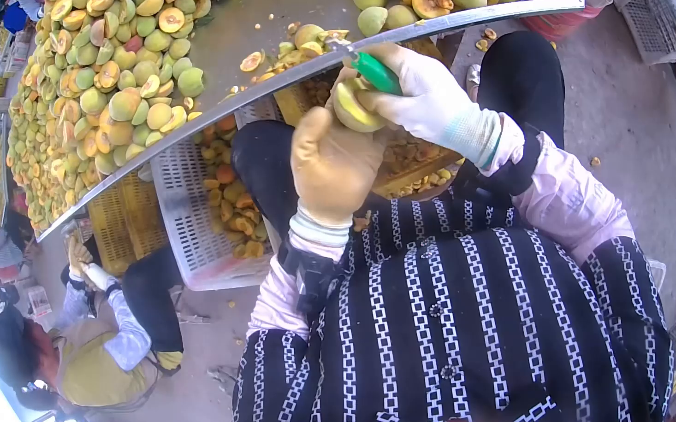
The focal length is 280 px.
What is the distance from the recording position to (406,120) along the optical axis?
0.740 feet

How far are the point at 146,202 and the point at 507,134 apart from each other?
1126 mm

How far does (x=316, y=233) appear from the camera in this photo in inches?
11.75

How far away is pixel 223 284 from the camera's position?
2.301 ft

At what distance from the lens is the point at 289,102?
0.591 meters

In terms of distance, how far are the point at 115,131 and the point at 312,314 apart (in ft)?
1.780

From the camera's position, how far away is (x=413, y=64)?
20.5cm

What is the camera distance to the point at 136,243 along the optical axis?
81.6cm

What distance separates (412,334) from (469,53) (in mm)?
827

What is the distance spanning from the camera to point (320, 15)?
0.403 m

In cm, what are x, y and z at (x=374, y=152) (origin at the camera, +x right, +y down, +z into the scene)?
(4.0, -6.3, 30.1)

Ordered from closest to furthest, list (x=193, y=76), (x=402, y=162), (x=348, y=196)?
(x=348, y=196) → (x=193, y=76) → (x=402, y=162)

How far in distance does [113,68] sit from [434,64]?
596 millimetres

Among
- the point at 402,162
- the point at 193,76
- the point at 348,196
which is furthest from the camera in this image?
the point at 402,162

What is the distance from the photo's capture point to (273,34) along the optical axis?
431 mm

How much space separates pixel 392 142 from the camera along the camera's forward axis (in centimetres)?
70.5

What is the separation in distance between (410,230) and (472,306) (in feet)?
0.523

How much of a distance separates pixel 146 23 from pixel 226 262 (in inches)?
29.88

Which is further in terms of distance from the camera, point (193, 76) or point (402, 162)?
point (402, 162)

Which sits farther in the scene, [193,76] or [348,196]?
[193,76]

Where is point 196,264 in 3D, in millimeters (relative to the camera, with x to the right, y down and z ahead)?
(-430, 168, 777)

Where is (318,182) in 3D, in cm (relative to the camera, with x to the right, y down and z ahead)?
(-1.9, -2.8, 27.4)
